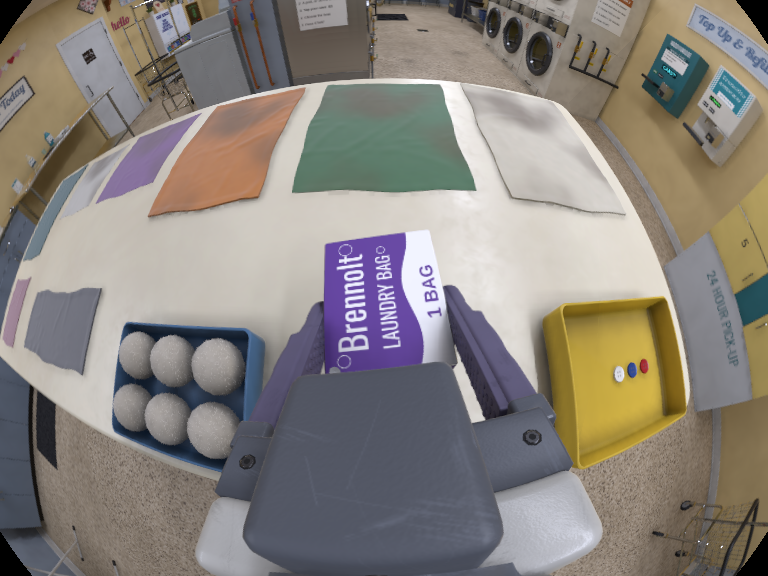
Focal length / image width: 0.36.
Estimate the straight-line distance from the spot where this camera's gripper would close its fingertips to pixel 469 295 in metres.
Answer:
0.201

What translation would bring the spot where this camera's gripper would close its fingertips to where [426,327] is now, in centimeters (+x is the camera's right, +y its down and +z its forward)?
(2.1, 0.9, -3.1)

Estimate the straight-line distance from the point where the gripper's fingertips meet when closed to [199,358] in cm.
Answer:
21.6

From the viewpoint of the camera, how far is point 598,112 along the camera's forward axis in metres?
2.093

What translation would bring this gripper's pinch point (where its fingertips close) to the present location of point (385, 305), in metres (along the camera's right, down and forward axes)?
(0.000, -0.002, -0.023)

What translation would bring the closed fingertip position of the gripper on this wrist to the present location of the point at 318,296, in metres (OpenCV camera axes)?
(-0.083, 0.000, 0.169)

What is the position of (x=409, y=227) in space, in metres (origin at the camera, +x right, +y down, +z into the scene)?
(0.036, -0.086, 0.380)

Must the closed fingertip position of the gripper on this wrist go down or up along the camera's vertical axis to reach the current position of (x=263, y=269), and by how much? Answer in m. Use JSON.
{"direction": "up", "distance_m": 0.037}

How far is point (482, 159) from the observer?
1.468 feet

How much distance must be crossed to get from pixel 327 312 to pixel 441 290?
0.207 ft

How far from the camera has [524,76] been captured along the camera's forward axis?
7.690 feet

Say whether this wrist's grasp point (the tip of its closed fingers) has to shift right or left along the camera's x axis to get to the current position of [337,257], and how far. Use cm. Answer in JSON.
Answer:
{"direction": "left", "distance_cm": 2.9}

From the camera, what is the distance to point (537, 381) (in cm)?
29.0

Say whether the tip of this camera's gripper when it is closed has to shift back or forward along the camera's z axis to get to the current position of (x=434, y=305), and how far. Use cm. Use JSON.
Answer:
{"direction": "back", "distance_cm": 2.6}

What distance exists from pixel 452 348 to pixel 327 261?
0.088 m

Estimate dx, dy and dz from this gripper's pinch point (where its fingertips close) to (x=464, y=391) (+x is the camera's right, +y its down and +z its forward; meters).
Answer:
(0.091, 0.107, 0.121)

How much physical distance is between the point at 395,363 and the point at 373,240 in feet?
0.250

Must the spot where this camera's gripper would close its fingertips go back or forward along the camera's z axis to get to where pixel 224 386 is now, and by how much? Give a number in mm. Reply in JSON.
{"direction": "forward", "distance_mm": 75}

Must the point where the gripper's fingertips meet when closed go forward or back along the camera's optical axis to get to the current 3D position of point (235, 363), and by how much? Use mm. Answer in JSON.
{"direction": "forward", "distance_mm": 88}

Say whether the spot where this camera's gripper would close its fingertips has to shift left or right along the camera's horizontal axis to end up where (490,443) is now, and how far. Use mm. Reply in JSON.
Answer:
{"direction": "right", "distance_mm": 23}
